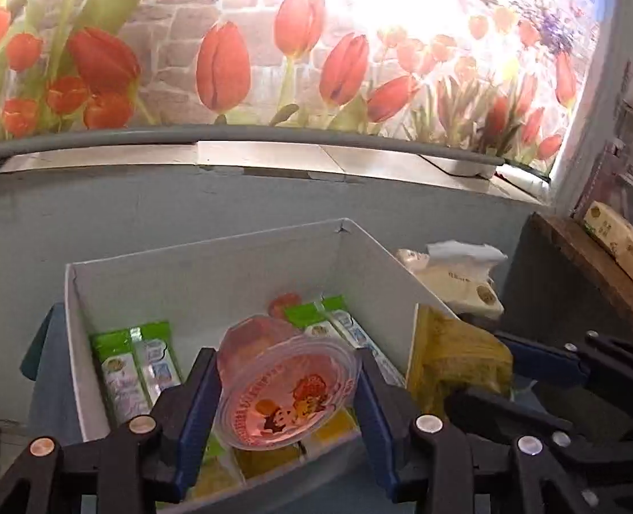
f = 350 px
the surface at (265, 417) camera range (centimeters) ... 9
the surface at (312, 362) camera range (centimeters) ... 10
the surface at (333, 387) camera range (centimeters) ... 10
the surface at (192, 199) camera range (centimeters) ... 42
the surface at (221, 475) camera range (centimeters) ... 23
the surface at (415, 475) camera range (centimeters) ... 7
